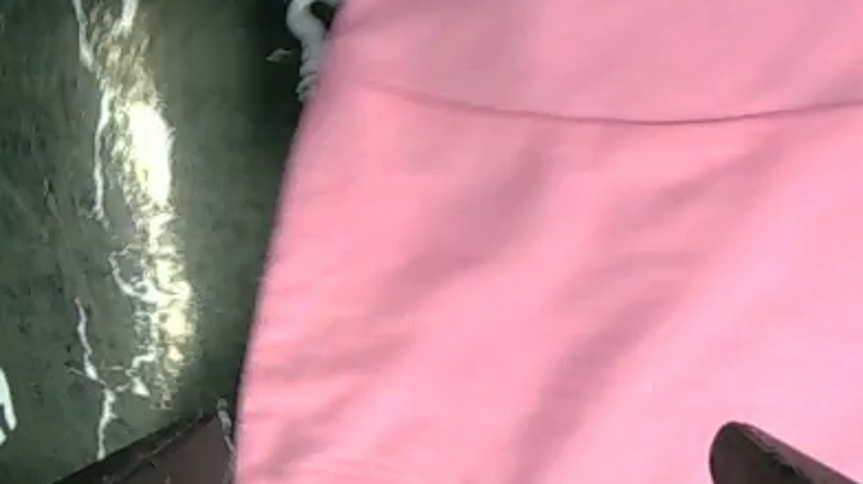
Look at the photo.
(1) How distant is the pink cloth at 712,117 from the gripper fingertips? I need it in m.
Solution: About 0.13 m
